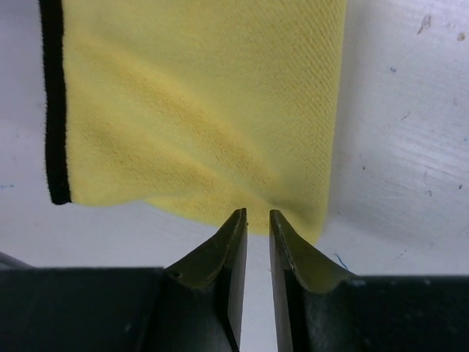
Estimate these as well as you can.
Question: Relative to where the hand is now, is the black edging left or right?
Answer: Left.

Question: left or right to line up w/ the towel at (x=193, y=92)?
Answer: Left, no doubt.

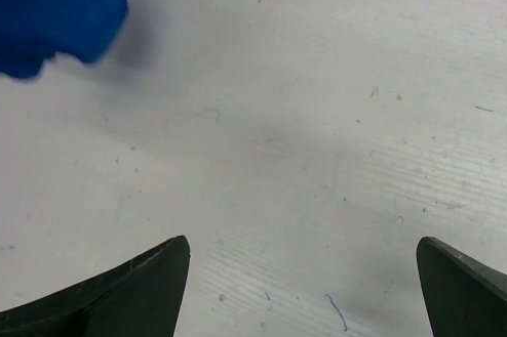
Question: Relative to where the hand is now, is the blue cloth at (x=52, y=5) left or right?
Answer: Left.

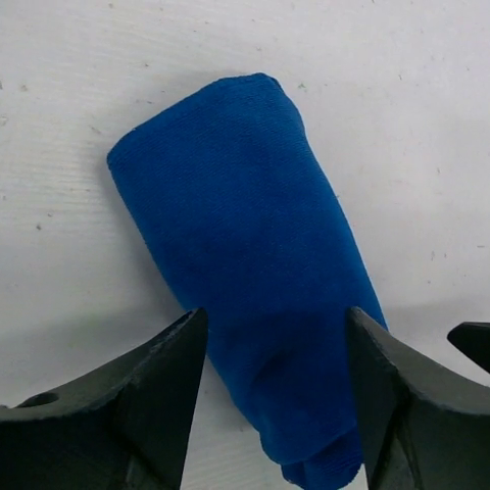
Question: Relative to where the hand is now, is the blue cloth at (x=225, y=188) left or right?
Answer: Left.

